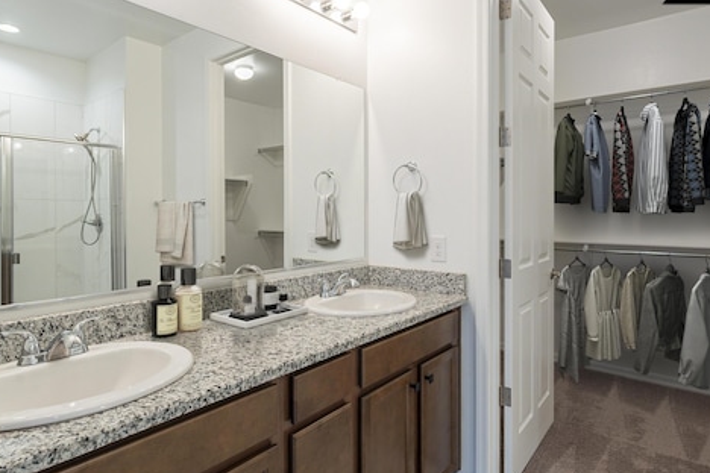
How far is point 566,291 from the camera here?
10.7 ft

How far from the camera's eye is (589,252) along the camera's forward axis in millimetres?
3363

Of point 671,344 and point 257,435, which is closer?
point 257,435

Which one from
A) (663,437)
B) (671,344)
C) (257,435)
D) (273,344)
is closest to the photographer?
(257,435)

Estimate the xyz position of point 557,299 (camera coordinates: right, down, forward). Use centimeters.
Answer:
(157, 48, 349)

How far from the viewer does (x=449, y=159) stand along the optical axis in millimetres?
1952

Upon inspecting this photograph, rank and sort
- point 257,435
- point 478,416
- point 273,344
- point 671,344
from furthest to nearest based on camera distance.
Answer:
point 671,344, point 478,416, point 273,344, point 257,435

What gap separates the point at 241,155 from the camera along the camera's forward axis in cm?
175

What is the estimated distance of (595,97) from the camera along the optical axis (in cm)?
321

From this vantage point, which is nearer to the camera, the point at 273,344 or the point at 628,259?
the point at 273,344

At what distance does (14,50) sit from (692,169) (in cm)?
339

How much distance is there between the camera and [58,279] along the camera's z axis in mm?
1206

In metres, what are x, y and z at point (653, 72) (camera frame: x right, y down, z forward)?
(2.03, -1.13, 2.98)

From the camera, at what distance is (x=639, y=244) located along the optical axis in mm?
3198

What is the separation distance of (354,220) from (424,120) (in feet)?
1.94

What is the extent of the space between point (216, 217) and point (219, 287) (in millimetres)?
262

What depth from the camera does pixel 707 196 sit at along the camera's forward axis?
2.73 m

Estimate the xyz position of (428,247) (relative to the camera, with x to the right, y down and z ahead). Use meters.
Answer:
(0.34, 0.05, 2.04)

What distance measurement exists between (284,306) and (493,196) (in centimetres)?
99

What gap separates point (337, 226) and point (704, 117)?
266 centimetres

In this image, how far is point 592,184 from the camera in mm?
3128

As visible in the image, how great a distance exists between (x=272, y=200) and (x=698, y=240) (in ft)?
9.47

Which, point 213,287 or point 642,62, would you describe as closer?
point 213,287
